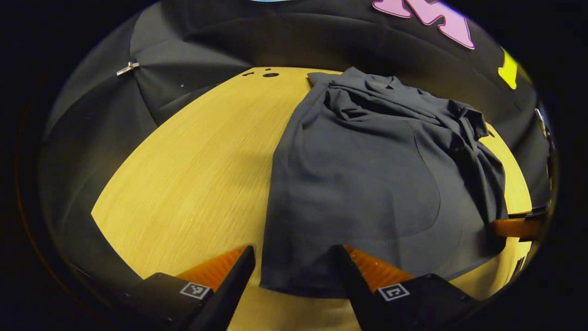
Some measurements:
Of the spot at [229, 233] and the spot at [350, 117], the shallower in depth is the spot at [229, 233].
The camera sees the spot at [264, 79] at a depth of 45.4 centimeters.
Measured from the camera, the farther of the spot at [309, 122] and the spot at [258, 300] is the spot at [309, 122].
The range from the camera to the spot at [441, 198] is 15.0 centimeters.
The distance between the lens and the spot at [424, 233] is 12.6 centimeters.
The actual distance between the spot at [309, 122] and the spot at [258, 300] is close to 26.0 centimeters.
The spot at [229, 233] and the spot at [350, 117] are 24.6 centimeters apart.
